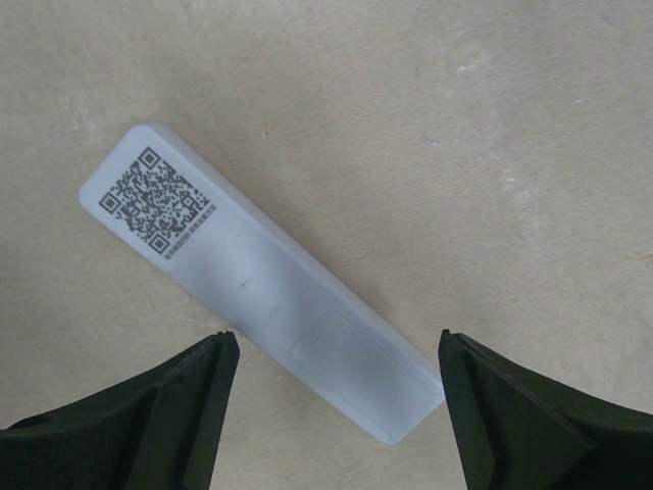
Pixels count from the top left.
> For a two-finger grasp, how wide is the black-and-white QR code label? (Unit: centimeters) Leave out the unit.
2.8
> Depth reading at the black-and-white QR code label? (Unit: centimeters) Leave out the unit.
14.1
